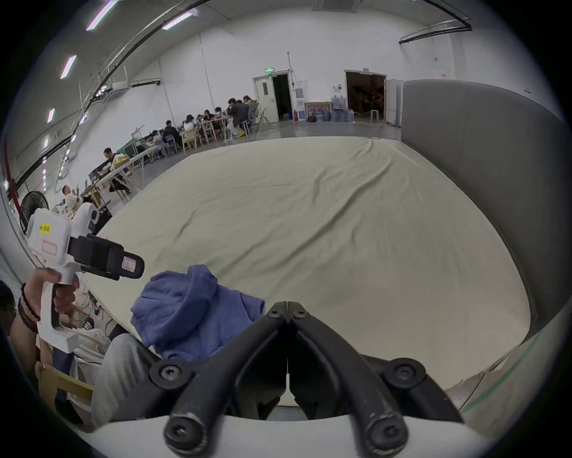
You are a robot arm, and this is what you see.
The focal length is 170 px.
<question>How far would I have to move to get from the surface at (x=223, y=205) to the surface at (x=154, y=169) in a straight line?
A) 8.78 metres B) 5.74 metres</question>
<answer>B</answer>
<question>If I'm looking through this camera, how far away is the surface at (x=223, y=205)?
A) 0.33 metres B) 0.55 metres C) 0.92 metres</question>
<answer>B</answer>
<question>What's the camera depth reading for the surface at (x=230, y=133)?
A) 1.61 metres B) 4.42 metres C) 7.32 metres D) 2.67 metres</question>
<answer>B</answer>
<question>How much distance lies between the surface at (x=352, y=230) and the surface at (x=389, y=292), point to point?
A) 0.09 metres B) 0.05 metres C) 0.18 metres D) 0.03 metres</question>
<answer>C</answer>
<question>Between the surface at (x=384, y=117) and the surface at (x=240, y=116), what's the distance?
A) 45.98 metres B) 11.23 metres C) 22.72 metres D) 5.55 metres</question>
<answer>D</answer>
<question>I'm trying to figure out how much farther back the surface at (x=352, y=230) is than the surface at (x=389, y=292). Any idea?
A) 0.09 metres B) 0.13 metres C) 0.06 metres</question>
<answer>B</answer>
